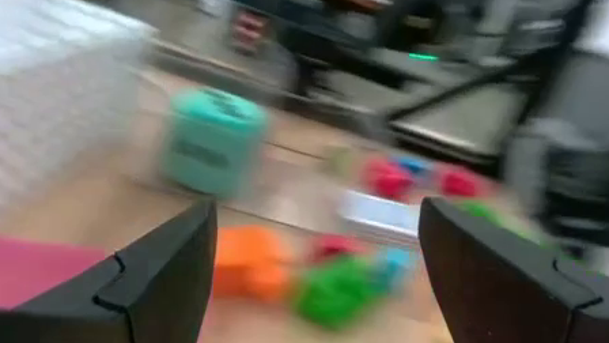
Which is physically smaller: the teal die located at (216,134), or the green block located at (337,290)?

the green block

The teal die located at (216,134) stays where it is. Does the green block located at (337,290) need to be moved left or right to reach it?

left

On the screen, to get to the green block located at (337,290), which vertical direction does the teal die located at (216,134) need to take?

down

